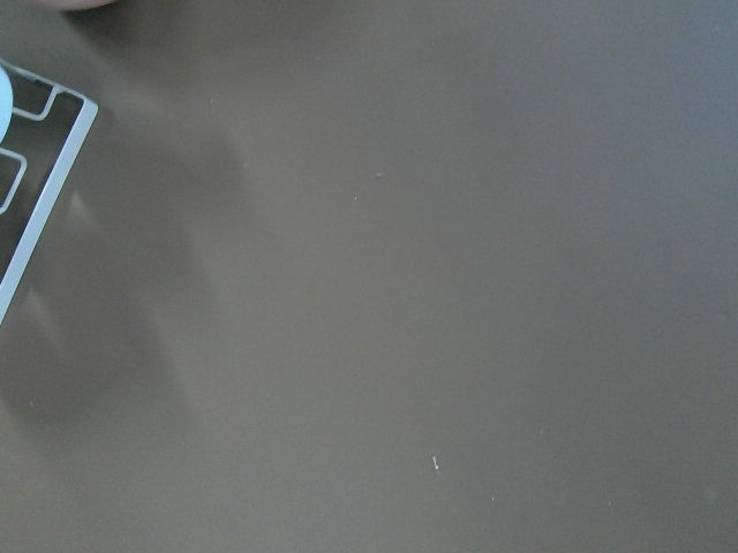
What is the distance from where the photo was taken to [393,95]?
0.315 m

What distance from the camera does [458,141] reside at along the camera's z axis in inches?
12.24
